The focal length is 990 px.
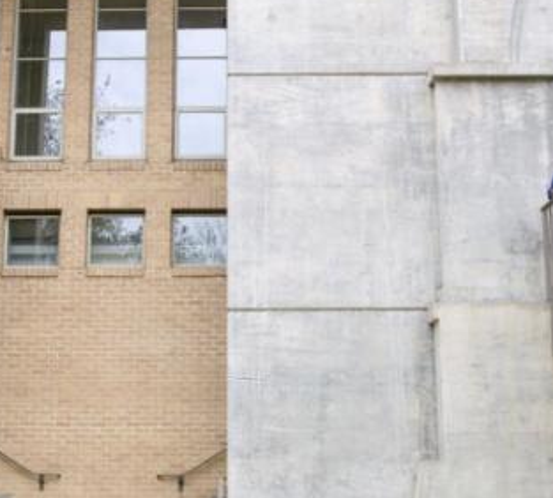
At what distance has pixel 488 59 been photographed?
1055 centimetres

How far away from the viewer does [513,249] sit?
10.2 metres

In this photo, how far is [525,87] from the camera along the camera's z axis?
413 inches

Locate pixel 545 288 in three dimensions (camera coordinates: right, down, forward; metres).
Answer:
(2.79, 0.41, 10.10)

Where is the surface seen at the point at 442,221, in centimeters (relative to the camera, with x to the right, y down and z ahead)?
(175, -29, 1033)

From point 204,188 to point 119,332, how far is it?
84.0 inches

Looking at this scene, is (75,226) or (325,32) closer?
(325,32)

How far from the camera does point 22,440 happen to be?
40.8 ft

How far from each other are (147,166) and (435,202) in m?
4.28

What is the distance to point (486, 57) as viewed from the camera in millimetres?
10555

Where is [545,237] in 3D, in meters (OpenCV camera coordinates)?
(2.79, -0.12, 10.11)

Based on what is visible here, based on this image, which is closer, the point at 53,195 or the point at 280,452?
the point at 280,452

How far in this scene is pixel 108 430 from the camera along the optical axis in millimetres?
12325

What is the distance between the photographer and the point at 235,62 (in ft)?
35.8

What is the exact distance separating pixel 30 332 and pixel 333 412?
4.49 metres

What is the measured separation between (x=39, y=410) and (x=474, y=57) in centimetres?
673

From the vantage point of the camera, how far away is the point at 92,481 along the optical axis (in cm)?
1219

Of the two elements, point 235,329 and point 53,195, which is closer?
point 235,329

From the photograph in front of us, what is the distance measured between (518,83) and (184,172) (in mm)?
4634

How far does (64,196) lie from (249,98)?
3418 millimetres

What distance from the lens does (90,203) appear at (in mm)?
13036
